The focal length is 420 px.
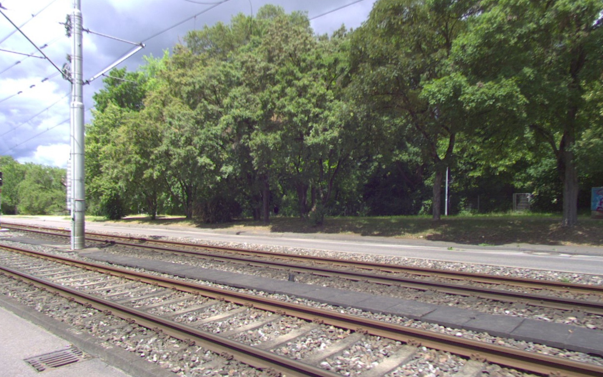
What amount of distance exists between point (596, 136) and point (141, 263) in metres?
22.4

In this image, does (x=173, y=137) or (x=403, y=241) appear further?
(x=173, y=137)

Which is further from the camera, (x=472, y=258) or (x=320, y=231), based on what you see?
(x=320, y=231)

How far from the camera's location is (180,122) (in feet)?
76.6

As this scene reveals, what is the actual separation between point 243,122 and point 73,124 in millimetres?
9852

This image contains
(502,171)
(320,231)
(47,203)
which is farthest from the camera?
(47,203)

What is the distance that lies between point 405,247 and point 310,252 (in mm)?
4172

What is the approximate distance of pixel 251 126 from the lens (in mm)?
22452

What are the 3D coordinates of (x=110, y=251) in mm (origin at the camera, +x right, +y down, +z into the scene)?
(-6299, 2021, 13435)

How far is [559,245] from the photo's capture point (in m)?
13.1

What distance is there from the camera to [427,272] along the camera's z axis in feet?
27.6

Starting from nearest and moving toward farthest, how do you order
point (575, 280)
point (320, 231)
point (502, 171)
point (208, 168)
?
point (575, 280) < point (320, 231) < point (208, 168) < point (502, 171)

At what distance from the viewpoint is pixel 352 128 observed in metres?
16.8

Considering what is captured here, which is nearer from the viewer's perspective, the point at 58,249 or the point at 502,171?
the point at 58,249

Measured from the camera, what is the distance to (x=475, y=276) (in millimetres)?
7842

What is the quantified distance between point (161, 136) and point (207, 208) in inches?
228

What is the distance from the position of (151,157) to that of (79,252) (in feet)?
51.7

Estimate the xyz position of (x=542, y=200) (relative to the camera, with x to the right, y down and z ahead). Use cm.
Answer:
(1521, 72, 2680)

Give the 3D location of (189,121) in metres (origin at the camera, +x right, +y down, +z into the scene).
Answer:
(-6.70, -3.87, 24.67)

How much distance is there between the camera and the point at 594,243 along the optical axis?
1326 cm

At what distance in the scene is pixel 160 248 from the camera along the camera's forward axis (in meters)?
12.4

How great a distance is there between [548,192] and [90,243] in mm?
25353

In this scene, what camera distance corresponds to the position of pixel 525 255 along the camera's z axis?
11.3m
